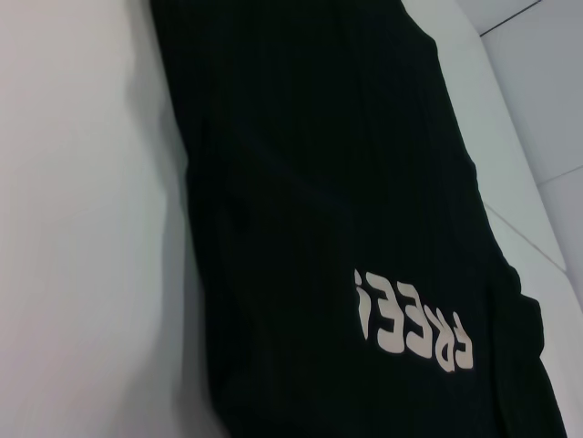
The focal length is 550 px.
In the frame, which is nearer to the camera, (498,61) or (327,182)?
(327,182)

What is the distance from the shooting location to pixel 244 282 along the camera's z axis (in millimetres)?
244

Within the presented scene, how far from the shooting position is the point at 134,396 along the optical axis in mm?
199

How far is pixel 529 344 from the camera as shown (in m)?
0.571

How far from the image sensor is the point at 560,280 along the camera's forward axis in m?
0.889

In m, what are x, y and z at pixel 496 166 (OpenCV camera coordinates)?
(0.318, -0.085, 0.840)

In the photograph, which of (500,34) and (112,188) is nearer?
(112,188)

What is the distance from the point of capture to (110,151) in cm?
23.6

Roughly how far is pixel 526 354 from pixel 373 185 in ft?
0.857

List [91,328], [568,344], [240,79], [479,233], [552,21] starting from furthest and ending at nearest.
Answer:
[552,21]
[568,344]
[479,233]
[240,79]
[91,328]

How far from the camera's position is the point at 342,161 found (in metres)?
0.412

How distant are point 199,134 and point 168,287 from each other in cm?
7.9

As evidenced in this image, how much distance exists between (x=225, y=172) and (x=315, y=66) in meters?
0.211

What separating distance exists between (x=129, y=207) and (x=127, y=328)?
5.2 centimetres

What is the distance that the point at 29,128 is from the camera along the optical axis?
0.684ft

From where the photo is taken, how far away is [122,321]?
207 mm

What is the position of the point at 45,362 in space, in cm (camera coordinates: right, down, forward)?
(-7.6, 4.4, 17.8)

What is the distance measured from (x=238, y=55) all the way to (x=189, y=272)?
0.158 metres

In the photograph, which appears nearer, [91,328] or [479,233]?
[91,328]

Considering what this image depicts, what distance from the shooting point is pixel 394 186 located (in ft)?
1.553

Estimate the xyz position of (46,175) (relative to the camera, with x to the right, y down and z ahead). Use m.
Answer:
(-0.088, -0.017, 0.206)

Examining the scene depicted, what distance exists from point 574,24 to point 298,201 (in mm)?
1044

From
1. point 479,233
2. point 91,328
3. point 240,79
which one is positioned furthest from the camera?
point 479,233
